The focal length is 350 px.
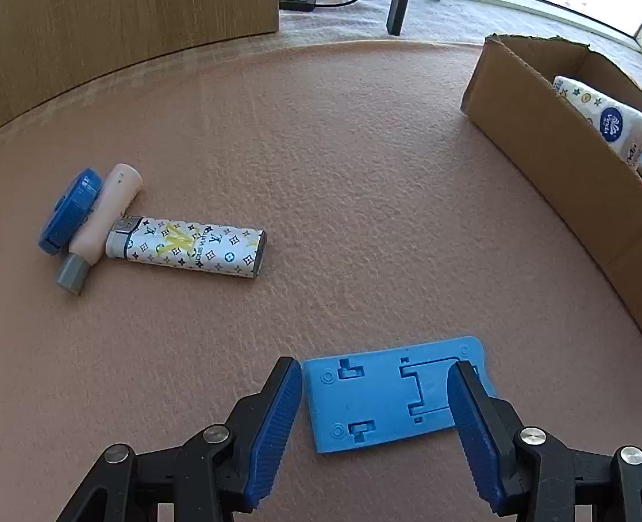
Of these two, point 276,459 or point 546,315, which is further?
point 546,315

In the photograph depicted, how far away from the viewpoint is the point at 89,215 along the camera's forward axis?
0.498 feet

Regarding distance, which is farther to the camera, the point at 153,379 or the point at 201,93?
the point at 201,93

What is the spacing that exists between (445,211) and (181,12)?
0.285 metres

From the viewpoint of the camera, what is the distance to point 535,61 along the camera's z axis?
0.212 metres

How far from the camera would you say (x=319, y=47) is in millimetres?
262

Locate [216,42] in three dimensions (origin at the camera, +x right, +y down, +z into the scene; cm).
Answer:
(-10.6, -20.3, 27.8)

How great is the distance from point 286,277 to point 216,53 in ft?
0.765

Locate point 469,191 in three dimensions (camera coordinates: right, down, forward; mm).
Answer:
(86, -42, 191)

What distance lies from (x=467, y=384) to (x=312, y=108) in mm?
194

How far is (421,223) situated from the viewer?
17.7 centimetres

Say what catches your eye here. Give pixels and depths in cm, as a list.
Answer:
- blue plastic phone stand [392,400]: 12.7 cm
- cardboard box [602,220]: 15.2 cm
- pinkish table mat [372,202]: 18.3 cm

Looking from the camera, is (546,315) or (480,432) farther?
(546,315)

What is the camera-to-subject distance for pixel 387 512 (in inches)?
4.35

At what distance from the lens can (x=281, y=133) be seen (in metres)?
0.208

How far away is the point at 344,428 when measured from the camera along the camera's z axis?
0.402ft

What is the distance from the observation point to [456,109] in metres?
0.232

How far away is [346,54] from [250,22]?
4.02 inches
